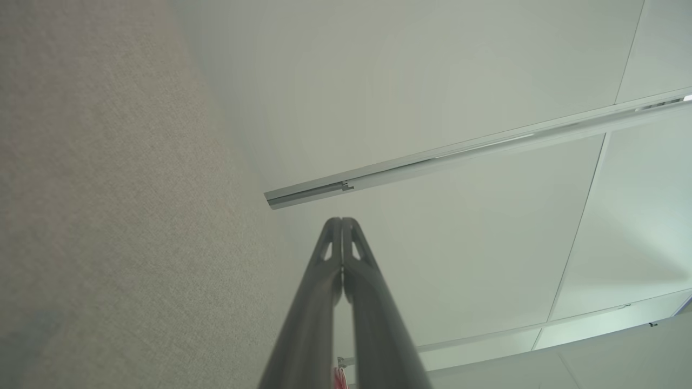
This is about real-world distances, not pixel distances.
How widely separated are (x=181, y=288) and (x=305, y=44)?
0.443 m

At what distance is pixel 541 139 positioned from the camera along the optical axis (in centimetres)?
55.7

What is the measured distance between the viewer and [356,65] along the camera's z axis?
0.478 metres

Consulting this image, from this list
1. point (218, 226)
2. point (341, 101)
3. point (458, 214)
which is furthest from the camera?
point (458, 214)

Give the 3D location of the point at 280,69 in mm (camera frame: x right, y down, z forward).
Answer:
(-125, -256, 494)

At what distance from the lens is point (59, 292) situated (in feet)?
0.396

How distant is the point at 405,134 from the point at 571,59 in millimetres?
331

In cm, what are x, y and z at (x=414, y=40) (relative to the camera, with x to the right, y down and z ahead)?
(11.6, -28.6, 45.4)

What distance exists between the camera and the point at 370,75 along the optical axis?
486mm

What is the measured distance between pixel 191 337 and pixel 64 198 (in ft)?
0.414

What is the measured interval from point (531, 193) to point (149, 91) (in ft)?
2.520

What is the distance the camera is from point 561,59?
1.553 feet

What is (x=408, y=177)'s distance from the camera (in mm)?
640

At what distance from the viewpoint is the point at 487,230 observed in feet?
2.350

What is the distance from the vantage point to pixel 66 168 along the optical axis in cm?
13.5

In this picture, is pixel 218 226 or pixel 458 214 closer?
pixel 218 226

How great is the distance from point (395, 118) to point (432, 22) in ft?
0.561

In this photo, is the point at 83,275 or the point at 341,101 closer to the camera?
the point at 83,275

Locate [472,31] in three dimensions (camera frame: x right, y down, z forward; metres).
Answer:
(0.216, -0.302, 0.448)

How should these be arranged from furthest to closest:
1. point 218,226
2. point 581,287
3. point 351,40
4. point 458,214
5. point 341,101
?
1. point 581,287
2. point 458,214
3. point 341,101
4. point 351,40
5. point 218,226

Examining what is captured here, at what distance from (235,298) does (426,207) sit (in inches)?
21.25

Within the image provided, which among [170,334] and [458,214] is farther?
[458,214]

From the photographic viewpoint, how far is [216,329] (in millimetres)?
223
